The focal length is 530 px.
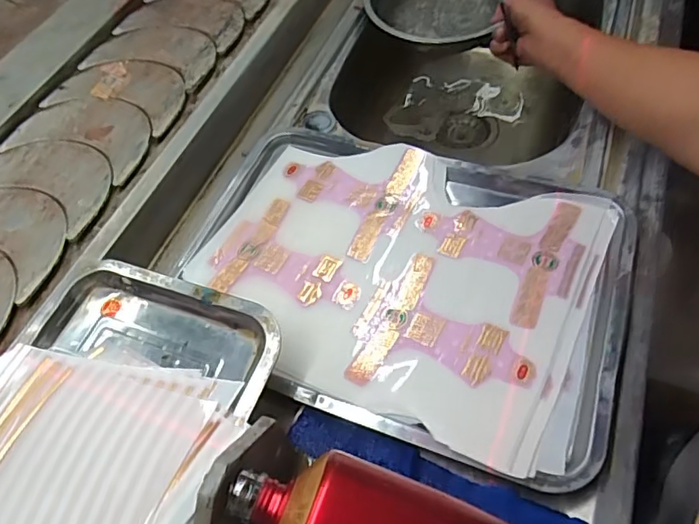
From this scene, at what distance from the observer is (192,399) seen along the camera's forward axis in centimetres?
38.6

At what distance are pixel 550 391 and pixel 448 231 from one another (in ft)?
0.566

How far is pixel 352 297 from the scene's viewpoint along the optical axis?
1.567ft

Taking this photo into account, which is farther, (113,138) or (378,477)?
(113,138)

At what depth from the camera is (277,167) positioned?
577 mm

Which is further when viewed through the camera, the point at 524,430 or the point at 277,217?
the point at 277,217

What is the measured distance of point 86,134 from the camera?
0.608m

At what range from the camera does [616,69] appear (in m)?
0.512

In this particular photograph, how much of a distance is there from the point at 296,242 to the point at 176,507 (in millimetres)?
256

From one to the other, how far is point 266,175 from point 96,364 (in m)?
0.261

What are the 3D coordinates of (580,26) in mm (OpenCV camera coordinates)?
(240, -246, 571)

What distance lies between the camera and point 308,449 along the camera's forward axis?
0.411m

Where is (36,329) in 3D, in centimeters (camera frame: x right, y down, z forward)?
(-25.9, 5.6, 43.1)

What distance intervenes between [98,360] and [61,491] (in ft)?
0.313

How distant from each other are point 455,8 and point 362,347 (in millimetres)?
550

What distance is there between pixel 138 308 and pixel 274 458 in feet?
0.548

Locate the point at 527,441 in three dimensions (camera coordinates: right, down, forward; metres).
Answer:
(0.127, 0.128, 0.389)

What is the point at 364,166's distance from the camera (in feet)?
1.877

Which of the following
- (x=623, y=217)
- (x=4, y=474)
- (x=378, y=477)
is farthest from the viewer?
(x=623, y=217)

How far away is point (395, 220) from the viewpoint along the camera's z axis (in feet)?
1.703

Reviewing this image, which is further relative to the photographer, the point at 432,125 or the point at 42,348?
the point at 432,125

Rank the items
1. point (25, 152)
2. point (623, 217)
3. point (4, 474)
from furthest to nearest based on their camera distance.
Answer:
1. point (25, 152)
2. point (623, 217)
3. point (4, 474)

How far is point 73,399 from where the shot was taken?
1.288 ft
